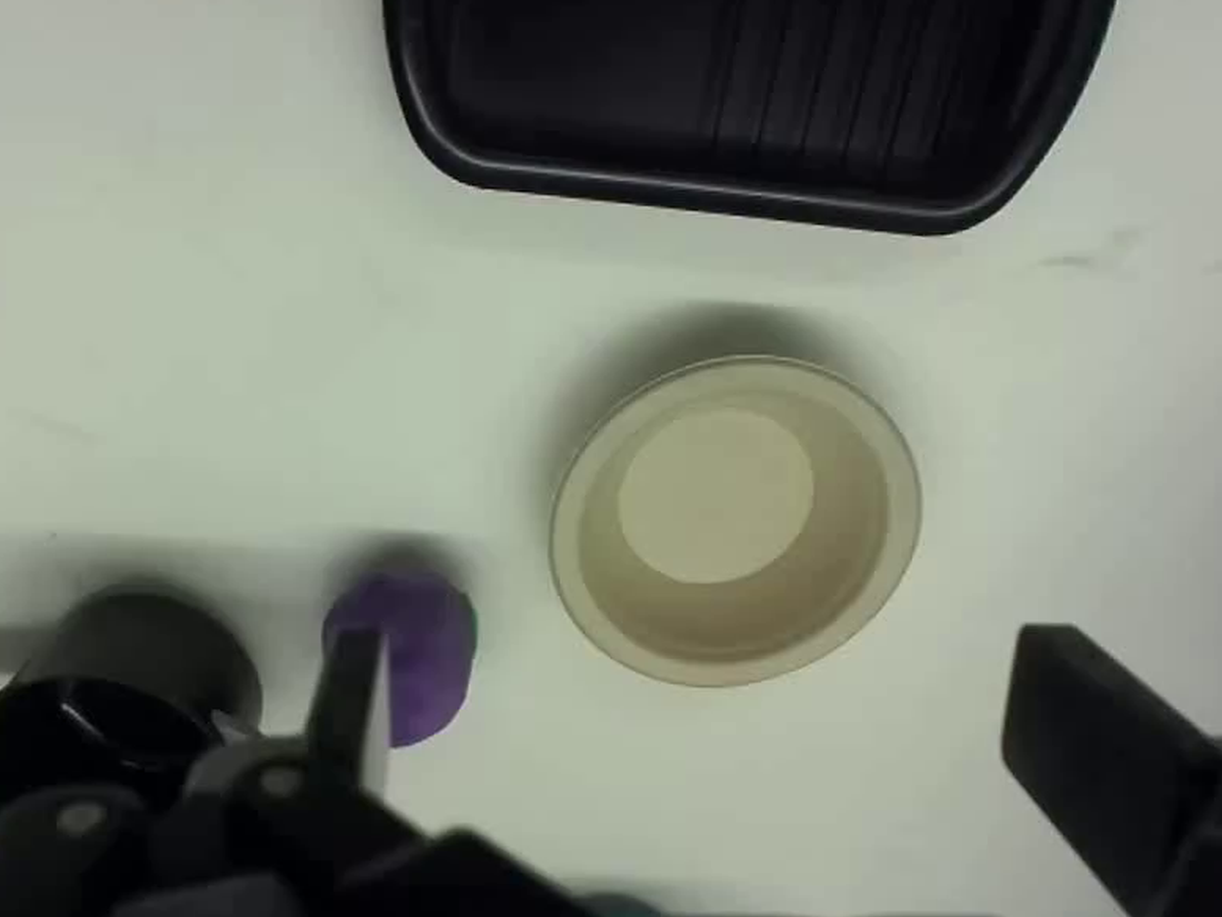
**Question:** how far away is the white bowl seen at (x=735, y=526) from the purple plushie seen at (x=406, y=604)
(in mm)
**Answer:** Approx. 156 mm.

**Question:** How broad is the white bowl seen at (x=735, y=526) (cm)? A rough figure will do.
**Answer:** Approx. 15 cm.

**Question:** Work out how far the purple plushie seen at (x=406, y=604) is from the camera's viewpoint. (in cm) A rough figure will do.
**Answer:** Approx. 50 cm.

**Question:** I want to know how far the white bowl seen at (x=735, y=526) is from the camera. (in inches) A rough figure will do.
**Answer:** Approx. 21 in.

